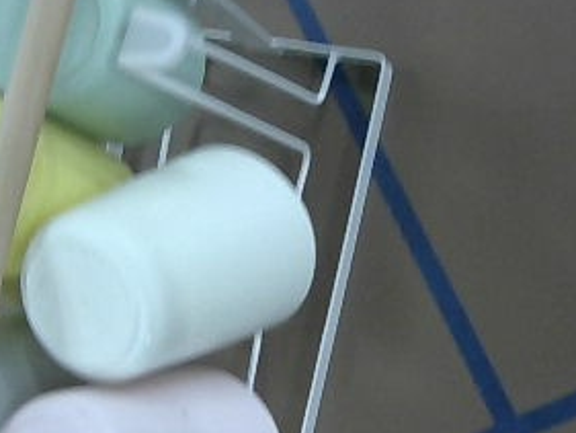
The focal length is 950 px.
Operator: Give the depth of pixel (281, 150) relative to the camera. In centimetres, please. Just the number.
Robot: 44.7
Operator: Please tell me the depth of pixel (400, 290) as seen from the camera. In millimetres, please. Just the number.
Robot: 423
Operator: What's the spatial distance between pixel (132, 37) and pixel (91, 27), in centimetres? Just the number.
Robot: 1.5
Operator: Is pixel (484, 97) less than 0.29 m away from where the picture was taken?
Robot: No
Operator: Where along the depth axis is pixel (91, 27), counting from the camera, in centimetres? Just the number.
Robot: 31.2
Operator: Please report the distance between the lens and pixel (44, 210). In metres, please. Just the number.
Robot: 0.317
